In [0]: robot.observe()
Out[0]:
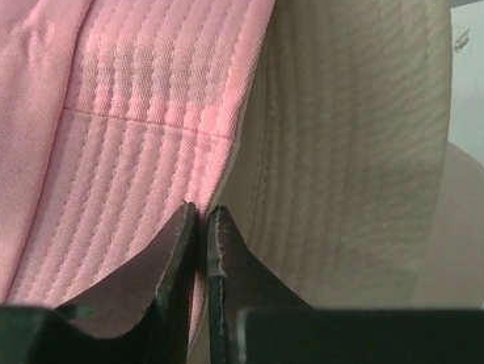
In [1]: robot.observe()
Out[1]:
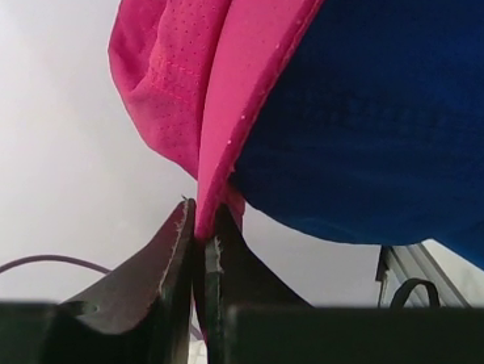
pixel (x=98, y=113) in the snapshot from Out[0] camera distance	154 millimeters
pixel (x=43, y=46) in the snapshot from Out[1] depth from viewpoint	677 millimeters
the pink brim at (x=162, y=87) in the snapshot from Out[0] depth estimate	148 millimeters
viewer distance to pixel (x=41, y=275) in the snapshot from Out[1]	781 millimeters
